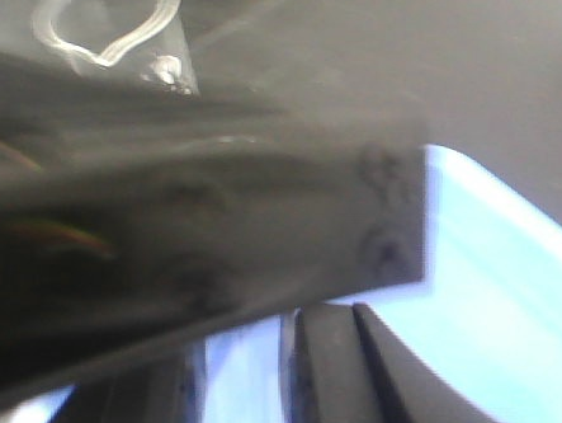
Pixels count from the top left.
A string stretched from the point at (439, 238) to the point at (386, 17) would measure 22 cm.
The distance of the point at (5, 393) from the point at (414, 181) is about 5 cm.
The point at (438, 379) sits 9 cm from the camera.
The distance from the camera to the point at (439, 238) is 36 cm.
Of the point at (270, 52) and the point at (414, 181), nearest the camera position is the point at (414, 181).
